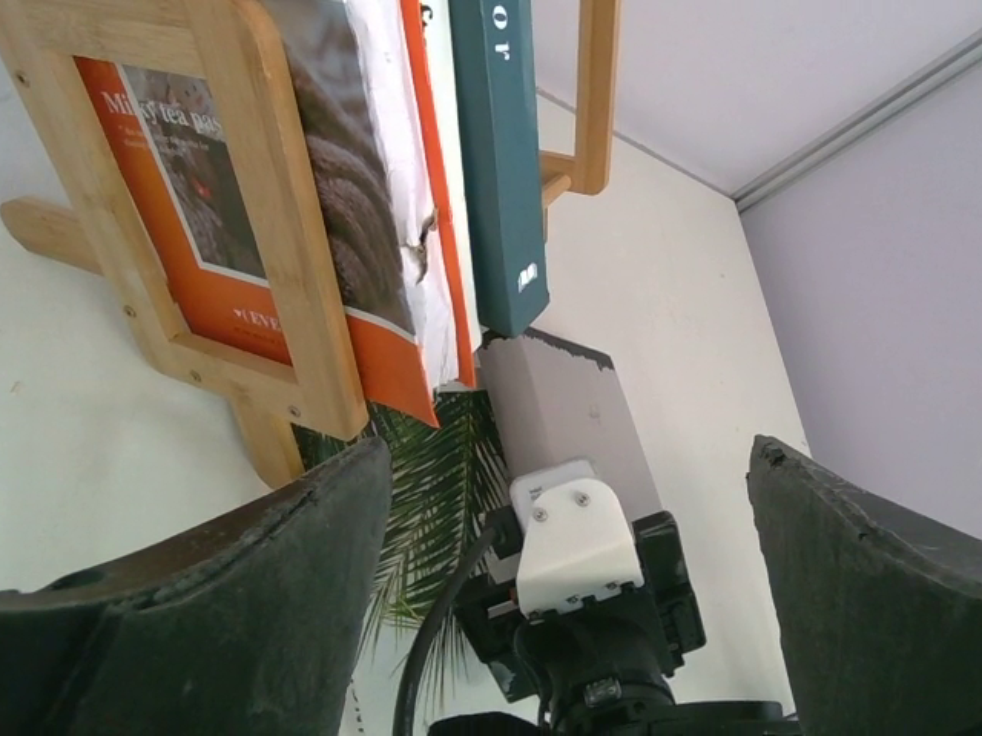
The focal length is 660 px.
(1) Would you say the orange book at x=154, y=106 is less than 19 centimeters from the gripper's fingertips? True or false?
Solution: false
